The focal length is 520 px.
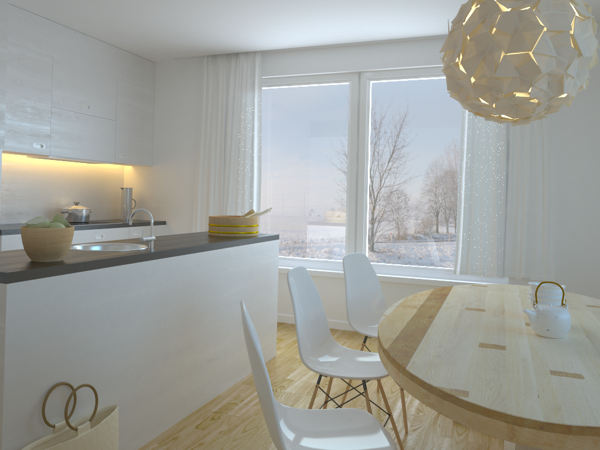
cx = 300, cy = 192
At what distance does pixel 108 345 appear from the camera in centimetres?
231

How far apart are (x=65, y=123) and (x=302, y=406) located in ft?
10.5

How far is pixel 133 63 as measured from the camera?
5.43 meters

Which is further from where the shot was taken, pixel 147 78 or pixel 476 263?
pixel 147 78

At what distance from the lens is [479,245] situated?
4.39 meters

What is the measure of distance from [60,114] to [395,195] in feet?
10.2

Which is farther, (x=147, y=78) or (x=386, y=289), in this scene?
(x=147, y=78)

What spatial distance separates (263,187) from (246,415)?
2.76m

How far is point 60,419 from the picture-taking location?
2.07 meters

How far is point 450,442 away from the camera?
105 inches

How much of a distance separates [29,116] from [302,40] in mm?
2447

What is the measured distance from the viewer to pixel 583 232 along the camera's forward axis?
4.21 metres

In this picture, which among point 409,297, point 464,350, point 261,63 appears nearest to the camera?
point 464,350

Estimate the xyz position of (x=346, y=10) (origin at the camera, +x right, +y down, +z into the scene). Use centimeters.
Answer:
(36, -141, 403)

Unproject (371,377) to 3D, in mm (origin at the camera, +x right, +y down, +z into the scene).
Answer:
(308, 792, 2224)

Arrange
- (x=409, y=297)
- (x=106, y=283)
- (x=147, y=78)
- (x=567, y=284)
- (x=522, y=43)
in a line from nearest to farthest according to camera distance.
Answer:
(x=522, y=43), (x=106, y=283), (x=409, y=297), (x=567, y=284), (x=147, y=78)

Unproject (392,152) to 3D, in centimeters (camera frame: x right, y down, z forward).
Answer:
(87, -38, 488)

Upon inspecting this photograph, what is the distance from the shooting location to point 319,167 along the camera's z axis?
5143 millimetres

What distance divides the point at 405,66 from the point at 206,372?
3172 mm

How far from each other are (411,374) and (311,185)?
3.68m

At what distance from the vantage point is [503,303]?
266 centimetres

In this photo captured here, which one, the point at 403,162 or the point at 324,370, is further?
the point at 403,162

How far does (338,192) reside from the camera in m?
5.06
